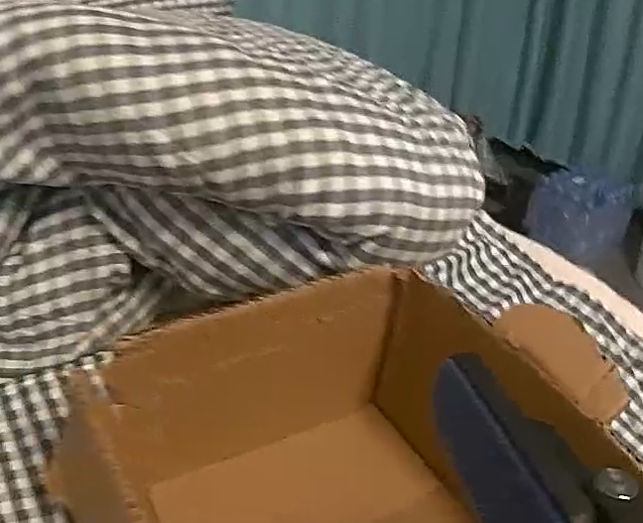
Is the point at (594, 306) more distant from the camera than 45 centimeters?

Yes.

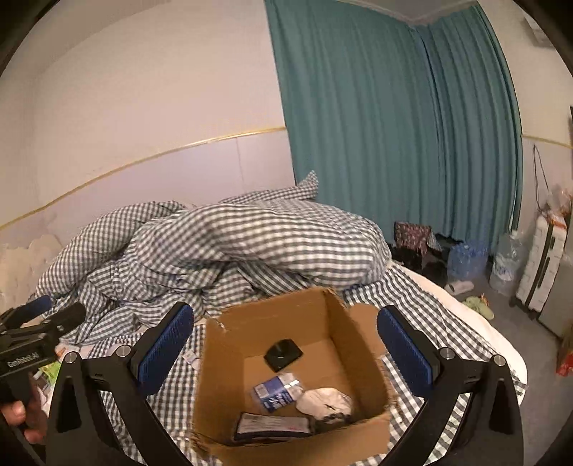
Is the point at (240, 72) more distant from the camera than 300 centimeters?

No.

